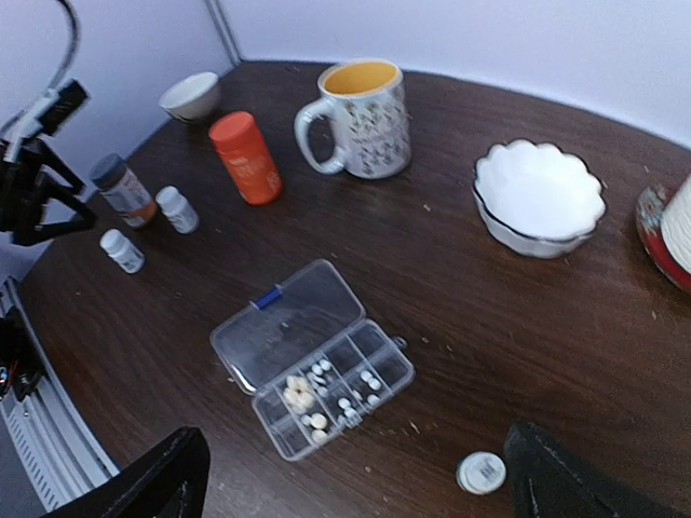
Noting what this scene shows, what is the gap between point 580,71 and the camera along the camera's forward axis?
43.2 centimetres

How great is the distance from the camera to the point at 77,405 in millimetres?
325

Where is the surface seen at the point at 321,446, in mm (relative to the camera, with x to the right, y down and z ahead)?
(-24, 154, 269)

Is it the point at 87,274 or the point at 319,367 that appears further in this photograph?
the point at 87,274

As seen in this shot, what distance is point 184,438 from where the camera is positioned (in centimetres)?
8.5

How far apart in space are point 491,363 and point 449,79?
460 millimetres

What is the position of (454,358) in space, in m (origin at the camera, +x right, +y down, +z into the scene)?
(0.087, 0.086, 0.292)

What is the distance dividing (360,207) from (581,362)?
0.28 meters

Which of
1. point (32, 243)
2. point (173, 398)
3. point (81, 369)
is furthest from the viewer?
point (81, 369)

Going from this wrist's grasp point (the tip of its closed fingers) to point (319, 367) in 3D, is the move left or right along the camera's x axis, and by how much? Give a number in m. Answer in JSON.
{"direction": "left", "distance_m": 0.029}

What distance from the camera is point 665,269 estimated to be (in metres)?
0.27

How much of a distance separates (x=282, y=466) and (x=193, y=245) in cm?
28.6

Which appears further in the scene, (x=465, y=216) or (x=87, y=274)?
(x=87, y=274)

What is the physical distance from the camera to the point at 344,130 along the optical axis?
1.223 ft

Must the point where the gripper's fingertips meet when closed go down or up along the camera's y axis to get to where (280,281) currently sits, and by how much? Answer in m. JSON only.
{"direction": "up", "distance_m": 0.029}

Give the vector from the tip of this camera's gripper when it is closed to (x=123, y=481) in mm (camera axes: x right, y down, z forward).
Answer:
(-52, -5, -33)

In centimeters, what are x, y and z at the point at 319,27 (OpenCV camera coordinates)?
(-6.3, -45.2, 62.6)

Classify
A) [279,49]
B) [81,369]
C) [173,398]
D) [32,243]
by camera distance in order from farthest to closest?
[279,49] → [81,369] → [173,398] → [32,243]

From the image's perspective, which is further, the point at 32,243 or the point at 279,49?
the point at 279,49

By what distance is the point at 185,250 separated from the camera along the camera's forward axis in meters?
0.43

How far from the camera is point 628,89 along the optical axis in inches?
15.77

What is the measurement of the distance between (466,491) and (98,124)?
82.4 cm

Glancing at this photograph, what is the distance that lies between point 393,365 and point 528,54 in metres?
0.50

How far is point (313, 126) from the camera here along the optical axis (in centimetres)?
52.2

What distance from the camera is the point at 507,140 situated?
0.43 meters

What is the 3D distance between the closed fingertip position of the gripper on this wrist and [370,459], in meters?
0.20

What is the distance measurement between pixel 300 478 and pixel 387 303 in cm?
17.3
